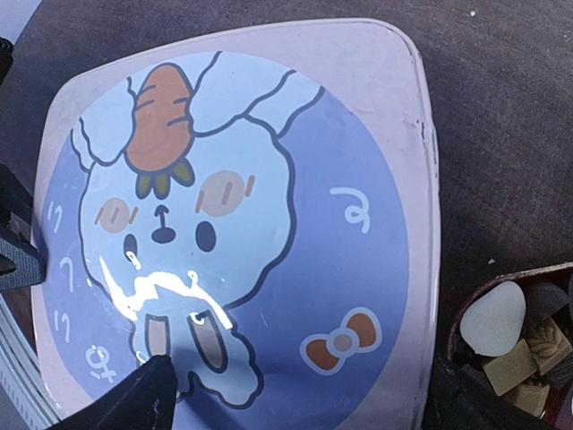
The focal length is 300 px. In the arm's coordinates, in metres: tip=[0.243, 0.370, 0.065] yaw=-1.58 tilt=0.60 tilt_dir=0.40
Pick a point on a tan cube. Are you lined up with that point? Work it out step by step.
Tan cube: pixel (506, 371)
Where the gripper would land if lowered straight down: (295, 375)
Error right in the picture ≈ 0.089 m
Error up in the picture ≈ -0.018 m
Picture right, in the arm's axes = (cos(yaw), sin(yaw)) = (cos(-1.58), sin(-1.58)) = (-0.009, -1.000)
Picture up, in the arm's axes = (-sin(yaw), cos(yaw)) = (1.000, -0.009)
Move = error right × picture right + error up × picture up = 0.089 × (-0.009, -1.000) + (-0.018) × (1.000, -0.009) = (-0.019, -0.089) m
Goal = tip + move = (0.243, 0.370) + (-0.019, -0.089) = (0.224, 0.281) m
Length of the move = √((-0.019)² + (-0.089)²) = 0.091 m
Lined up (within 0.02 m)? 0.091 ≥ 0.02, so no
